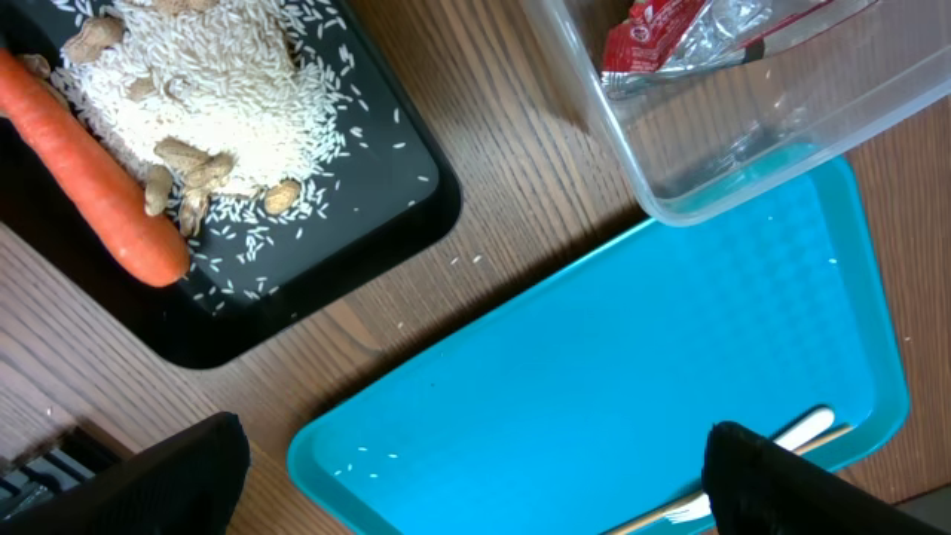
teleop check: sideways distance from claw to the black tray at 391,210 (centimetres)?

Something like 4.8 centimetres to the left.

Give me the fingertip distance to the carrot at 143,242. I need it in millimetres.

That's about 225 millimetres.

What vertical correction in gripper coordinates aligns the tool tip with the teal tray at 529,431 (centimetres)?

The gripper should go 19.9 centimetres down.

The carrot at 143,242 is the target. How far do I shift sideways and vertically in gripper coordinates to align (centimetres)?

It's 16.7 centimetres to the left and 2.2 centimetres down in the gripper's frame.

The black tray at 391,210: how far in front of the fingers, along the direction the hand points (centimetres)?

That'd be 19.1 centimetres.

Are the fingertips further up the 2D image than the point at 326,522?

Yep.

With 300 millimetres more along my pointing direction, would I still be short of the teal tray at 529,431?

Nope

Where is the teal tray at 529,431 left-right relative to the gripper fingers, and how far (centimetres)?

Best guess: 4.0 centimetres to the right.

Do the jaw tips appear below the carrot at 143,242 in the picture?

Yep.

